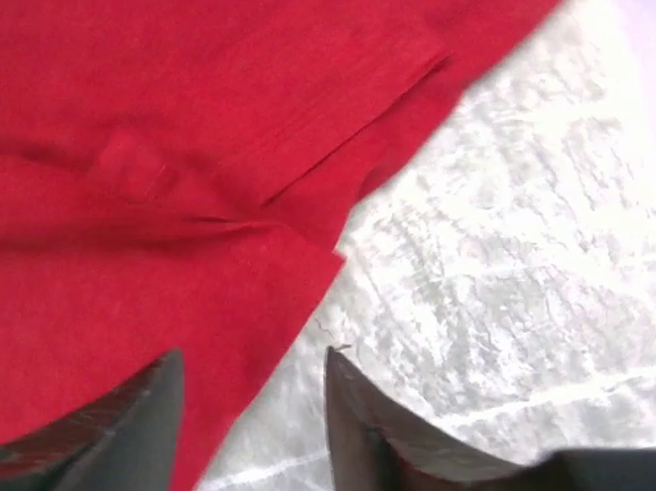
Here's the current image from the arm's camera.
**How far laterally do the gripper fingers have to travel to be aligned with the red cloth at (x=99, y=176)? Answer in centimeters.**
6.4 cm left

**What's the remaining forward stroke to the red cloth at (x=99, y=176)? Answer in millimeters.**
89 mm

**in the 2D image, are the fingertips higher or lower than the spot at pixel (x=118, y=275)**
lower

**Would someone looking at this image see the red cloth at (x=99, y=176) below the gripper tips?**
no

